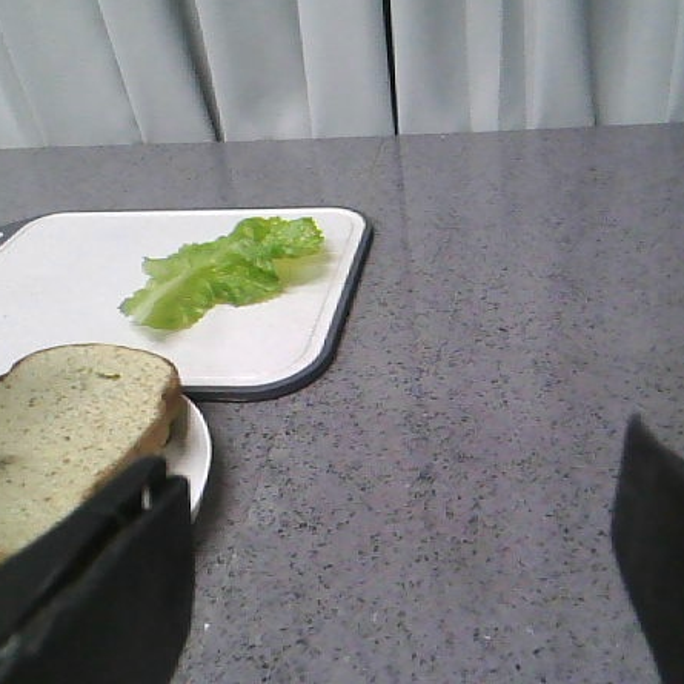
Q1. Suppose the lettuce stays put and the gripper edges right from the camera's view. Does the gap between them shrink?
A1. no

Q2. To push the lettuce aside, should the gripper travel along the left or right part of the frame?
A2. left

